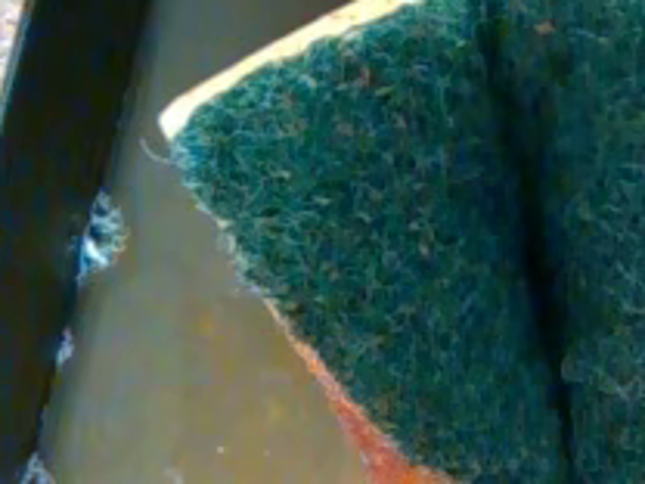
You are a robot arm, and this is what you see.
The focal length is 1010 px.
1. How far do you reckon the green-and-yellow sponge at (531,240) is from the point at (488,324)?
Approximately 0.008 m
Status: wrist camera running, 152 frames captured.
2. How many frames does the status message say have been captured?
152 frames
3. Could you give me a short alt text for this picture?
Close-up of a dark green fibrous pad
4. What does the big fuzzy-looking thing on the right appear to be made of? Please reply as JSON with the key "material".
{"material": "matted fibres, like a scouring pad or felt"}
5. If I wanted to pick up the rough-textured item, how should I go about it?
Grip it gently by its edges, since the fibrous surface looks soft and may shed loose strands.
